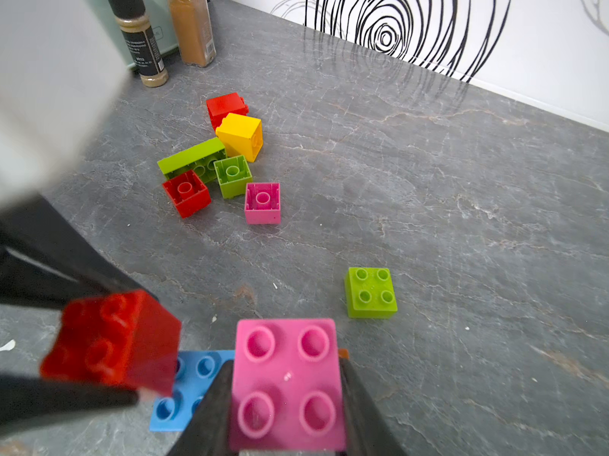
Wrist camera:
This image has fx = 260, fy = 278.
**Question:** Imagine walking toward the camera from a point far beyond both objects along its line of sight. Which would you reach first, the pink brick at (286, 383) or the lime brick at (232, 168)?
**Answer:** the lime brick

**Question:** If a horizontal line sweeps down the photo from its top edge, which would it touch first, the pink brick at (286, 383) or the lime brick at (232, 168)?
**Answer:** the lime brick

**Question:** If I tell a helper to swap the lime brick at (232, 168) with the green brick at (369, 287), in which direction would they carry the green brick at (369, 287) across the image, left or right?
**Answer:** left

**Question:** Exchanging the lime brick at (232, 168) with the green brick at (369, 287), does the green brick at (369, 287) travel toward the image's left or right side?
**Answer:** left

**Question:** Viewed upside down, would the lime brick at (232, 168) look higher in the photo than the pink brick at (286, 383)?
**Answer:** no

